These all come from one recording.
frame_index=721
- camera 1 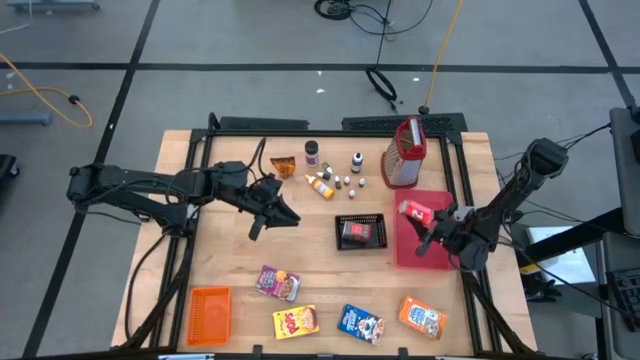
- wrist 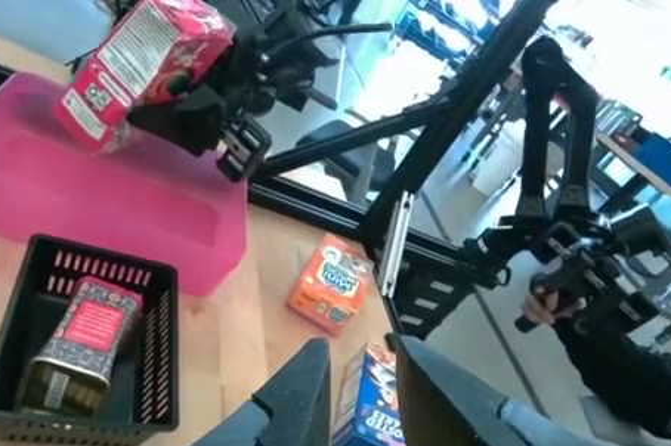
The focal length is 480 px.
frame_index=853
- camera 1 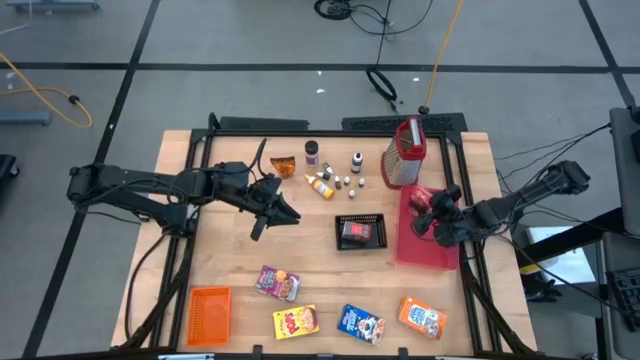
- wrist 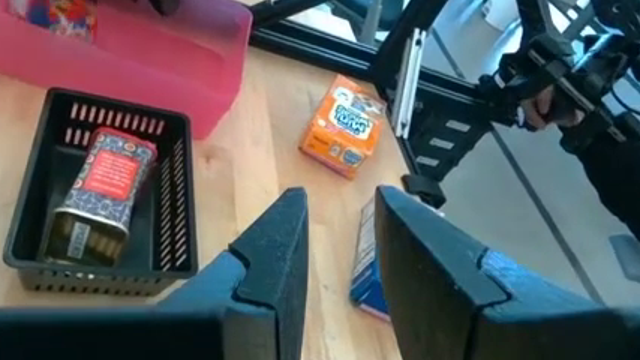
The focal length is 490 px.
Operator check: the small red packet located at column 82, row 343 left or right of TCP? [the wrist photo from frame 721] left
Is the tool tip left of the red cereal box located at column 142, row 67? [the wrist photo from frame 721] Nope.
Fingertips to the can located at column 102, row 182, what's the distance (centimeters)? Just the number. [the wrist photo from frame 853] 24.0
